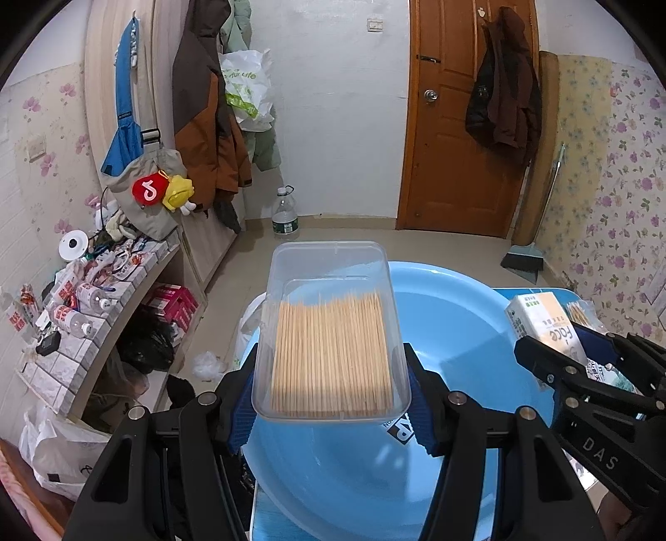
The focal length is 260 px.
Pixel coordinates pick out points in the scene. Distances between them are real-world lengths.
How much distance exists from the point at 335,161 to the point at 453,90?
0.842 meters

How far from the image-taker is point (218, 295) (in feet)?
3.822

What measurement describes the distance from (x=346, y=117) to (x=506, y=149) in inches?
36.81

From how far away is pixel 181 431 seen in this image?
2.17 inches

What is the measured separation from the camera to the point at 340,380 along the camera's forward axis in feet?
0.329

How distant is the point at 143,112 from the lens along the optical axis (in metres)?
0.505

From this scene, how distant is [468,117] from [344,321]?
5.161ft

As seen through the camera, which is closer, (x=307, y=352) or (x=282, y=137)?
(x=307, y=352)

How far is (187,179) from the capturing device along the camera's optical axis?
2.206ft

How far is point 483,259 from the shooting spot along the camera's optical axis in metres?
1.400

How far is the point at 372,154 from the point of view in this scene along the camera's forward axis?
4.380 feet

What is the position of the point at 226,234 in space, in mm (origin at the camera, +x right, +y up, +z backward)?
(-565, 255, -1267)

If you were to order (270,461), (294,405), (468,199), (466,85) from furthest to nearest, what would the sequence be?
(468,199), (466,85), (270,461), (294,405)

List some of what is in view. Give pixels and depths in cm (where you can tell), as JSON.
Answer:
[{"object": "tissue pack", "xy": [541, 325], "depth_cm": 11.6}, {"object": "big light-blue basin", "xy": [458, 333], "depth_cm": 24.3}, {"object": "cluttered shelf", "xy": [83, 308]}]

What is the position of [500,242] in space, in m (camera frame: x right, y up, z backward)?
(1.212, 0.283, -1.549)

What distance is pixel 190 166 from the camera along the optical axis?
2.381 ft

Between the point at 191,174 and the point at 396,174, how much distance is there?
1.136 m
